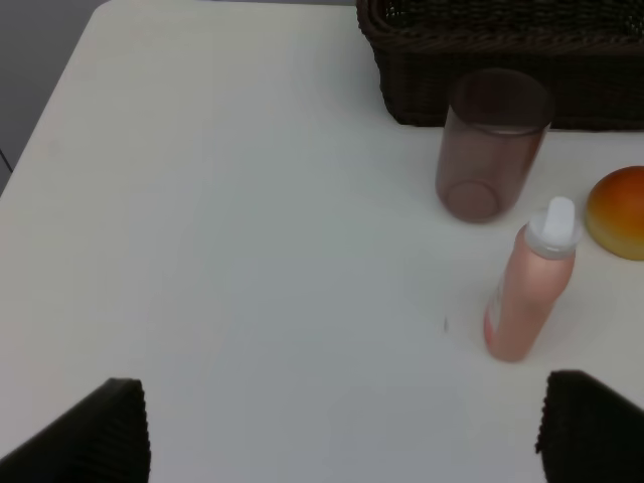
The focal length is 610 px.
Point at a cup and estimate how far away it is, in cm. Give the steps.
Location: (501, 111)
Opposite edges: (482, 221), (507, 69)
Size in pixels = √((507 − 482)² + (221 − 69)²) = 154 px
Real size ≈ 11.1 cm
Depth = focal length × real size ÷ size in pixels = 610 × 11.1 ÷ 154 = 44.0 cm
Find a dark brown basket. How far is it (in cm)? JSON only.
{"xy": [580, 45], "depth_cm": 44.2}
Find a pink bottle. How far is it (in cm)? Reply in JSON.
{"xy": [535, 279], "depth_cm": 33.4}
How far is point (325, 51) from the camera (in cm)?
59.1
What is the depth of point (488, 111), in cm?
40.1
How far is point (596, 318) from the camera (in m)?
0.423
